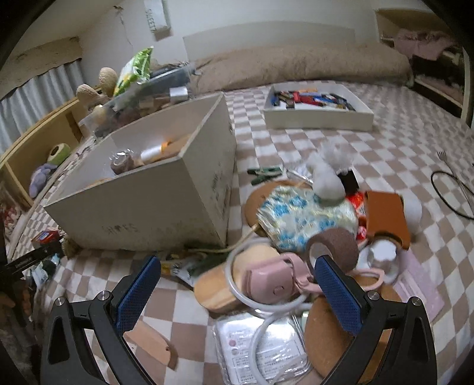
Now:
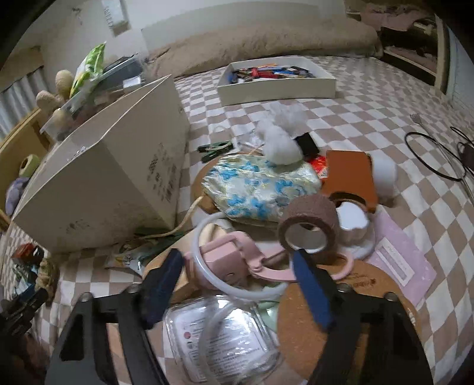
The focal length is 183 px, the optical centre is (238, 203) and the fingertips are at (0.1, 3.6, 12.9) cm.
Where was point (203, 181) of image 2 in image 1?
[258, 213]
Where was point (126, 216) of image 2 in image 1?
[184, 229]
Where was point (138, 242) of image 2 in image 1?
[189, 253]
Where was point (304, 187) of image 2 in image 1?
[344, 226]
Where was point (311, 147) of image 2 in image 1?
[352, 184]
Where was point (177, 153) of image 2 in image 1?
[228, 171]
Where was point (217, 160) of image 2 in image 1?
[269, 189]
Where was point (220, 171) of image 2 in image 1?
[273, 205]
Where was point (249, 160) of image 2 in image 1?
[298, 193]
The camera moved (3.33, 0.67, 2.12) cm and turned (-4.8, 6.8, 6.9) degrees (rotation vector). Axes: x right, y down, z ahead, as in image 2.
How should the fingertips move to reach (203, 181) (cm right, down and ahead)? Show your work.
Same point in image 1: (258, 213)
Lens distortion: small
With the camera's turn undone = (258, 213) rotated by (4.8, -6.8, -6.9) degrees = (236, 197)
Shift in x = 236 − 203 = 33 px
Pixels from centre = 236 − 238 = -2 px
Depth = (focal length × move right − pixels from centre × move ahead) / shift = (183 × 3.33 − (-2) × 2.12) / 33 = (609.39 − (-4.24)) / 33 = 613.63 / 33 = 18.6 cm
Right of the camera = (x − centre x) × depth / focal length = (203 − 238) × 18.6 / 183 = -3.6 cm
Down from the camera = (y − centre y) × depth / focal length = (181 − 203) × 18.6 / 183 = -2.2 cm
Offset = (right, down, depth) − fingertips = (-3.6, -2.2, 18.6) − (0.1, 3.6, 12.9) = (-3.7, -5.8, 5.7) cm
Between the fingers? no
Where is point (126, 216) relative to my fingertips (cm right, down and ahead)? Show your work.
Same point in image 1: (184, 229)
Lens distortion: too large to triangulate
Depth by eye ≈ 14.9 cm
Right of the camera ≈ -10.6 cm
Down from the camera ≈ 1.2 cm
Offset = (right, down, depth) − fingertips = (-10.6, 1.2, 14.9) − (0.1, 3.6, 12.9) = (-10.7, -2.4, 2.0) cm
Between the fingers? no
